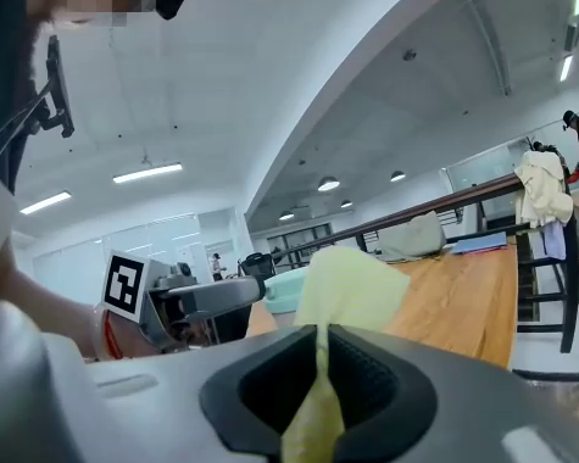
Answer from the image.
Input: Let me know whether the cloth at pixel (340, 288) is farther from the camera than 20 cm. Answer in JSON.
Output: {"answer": false}
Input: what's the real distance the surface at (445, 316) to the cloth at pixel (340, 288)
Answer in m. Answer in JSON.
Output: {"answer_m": 0.321}
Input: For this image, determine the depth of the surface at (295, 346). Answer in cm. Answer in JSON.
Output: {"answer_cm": 8.2}
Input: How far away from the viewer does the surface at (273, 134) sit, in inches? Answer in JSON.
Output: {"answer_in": 87.9}
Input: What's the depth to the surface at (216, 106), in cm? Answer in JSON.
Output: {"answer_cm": 274.3}
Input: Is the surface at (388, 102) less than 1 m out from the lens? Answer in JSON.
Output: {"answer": false}
